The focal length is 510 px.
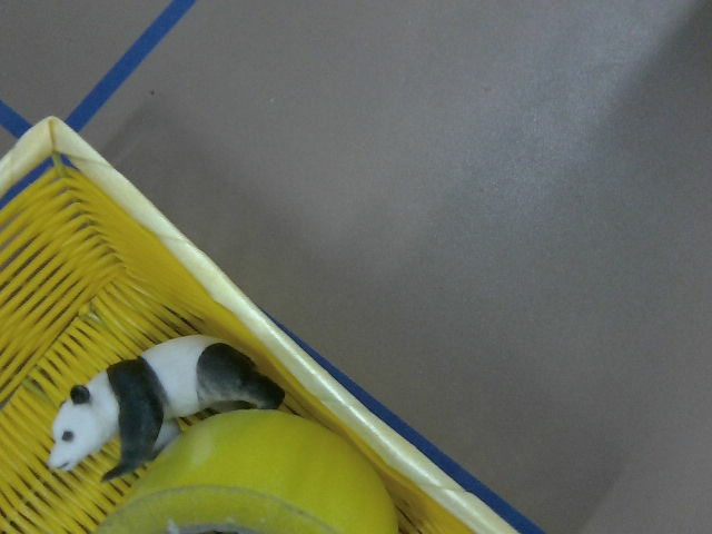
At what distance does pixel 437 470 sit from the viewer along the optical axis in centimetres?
17.7

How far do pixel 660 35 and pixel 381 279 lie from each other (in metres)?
0.197

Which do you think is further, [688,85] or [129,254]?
[688,85]

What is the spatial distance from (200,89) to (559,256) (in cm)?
20.2

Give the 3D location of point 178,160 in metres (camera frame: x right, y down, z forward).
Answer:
(-0.091, -0.053, 0.262)

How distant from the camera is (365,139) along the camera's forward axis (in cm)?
26.4

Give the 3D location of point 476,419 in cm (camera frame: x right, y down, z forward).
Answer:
(5.8, 7.5, 24.8)

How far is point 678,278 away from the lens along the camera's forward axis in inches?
10.08

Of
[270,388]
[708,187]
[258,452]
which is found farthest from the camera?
[708,187]

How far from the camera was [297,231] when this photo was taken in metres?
0.259

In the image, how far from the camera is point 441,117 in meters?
0.265

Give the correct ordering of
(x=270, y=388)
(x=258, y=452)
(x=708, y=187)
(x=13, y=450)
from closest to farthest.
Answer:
(x=258, y=452) < (x=270, y=388) < (x=13, y=450) < (x=708, y=187)

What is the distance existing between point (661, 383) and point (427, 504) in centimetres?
14.2

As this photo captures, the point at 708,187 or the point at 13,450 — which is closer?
the point at 13,450

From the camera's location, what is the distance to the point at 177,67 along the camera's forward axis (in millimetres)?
268

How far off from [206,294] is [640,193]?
0.217 meters

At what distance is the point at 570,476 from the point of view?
245 mm

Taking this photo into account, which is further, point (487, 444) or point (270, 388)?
point (487, 444)

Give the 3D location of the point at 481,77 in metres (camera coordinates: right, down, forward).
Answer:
(0.065, -0.098, 0.267)

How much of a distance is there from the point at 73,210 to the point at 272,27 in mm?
138

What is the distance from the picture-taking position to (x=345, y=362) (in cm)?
25.1

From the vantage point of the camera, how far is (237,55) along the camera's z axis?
269mm

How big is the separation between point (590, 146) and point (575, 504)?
177 millimetres
